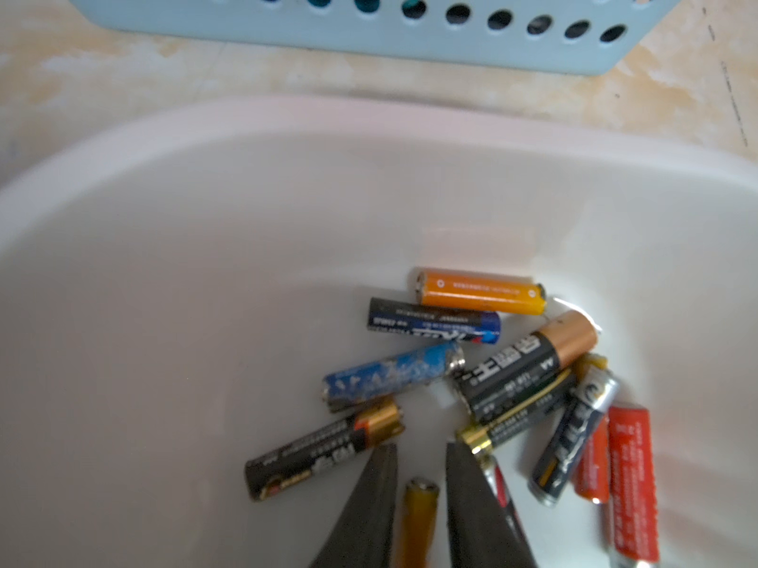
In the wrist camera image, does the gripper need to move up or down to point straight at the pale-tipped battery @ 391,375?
up
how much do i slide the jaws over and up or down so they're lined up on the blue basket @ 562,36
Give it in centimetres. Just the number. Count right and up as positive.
[5.1, 10.9]
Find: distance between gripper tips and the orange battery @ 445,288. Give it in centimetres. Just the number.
4.9
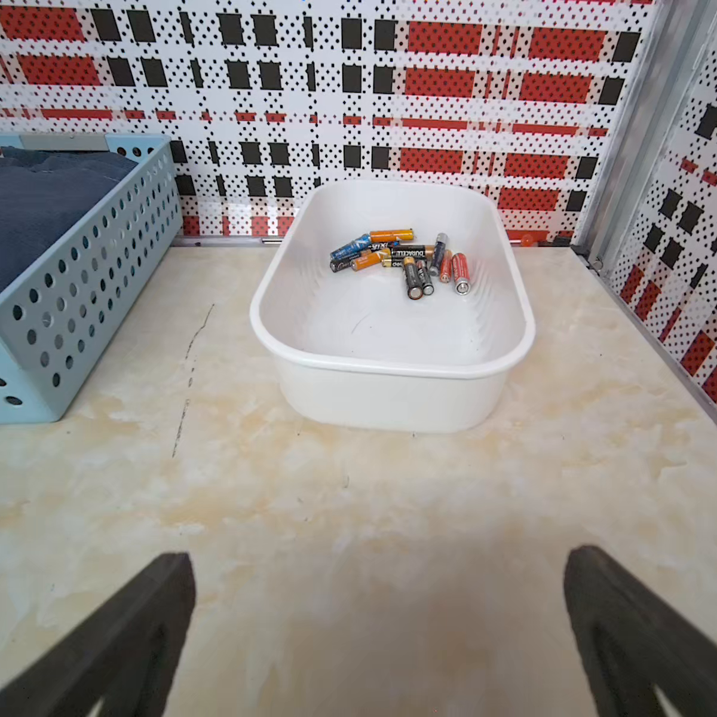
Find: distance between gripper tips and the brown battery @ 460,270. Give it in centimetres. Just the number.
32.0
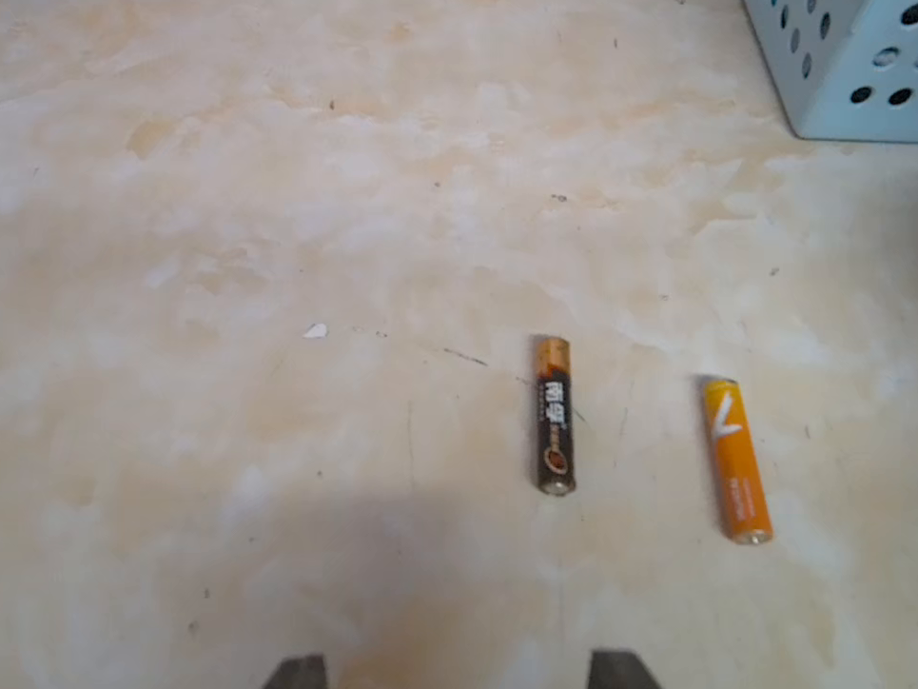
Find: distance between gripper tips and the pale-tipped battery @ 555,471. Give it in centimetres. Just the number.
8.3
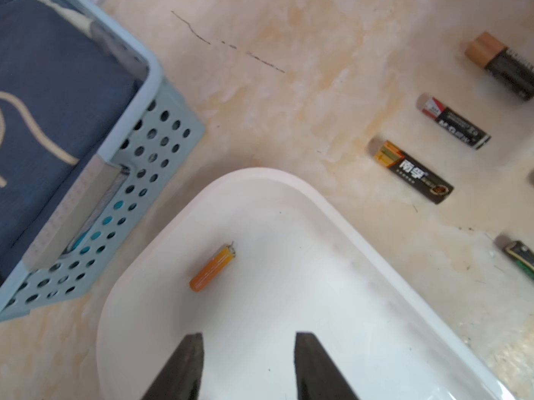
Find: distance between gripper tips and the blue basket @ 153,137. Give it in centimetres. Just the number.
14.6
